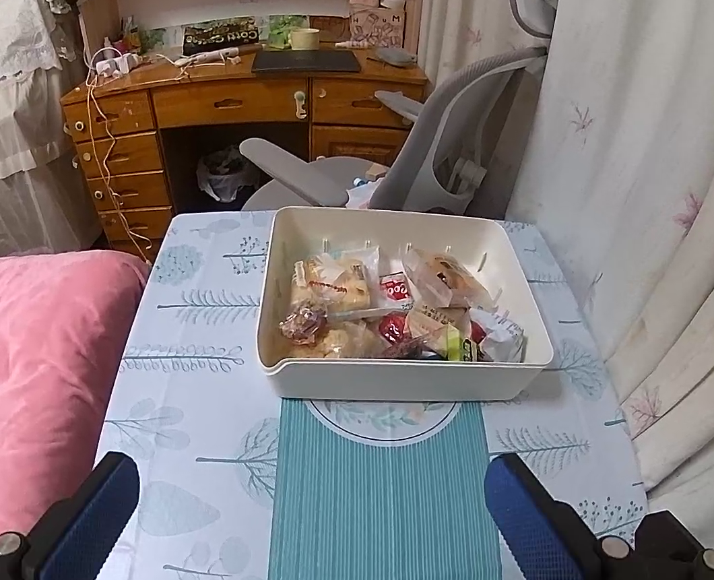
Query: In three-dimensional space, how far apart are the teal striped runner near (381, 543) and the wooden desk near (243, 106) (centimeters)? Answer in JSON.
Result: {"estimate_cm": 121.2}
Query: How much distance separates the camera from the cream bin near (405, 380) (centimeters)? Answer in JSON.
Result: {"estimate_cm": 41.5}
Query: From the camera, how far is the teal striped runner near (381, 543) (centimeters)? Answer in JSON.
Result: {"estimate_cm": 34.5}
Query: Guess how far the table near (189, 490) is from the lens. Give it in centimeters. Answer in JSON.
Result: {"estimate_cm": 36.0}
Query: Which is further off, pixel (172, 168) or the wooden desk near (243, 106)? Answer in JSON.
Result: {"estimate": "pixel (172, 168)"}
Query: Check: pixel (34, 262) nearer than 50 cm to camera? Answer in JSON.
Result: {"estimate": false}
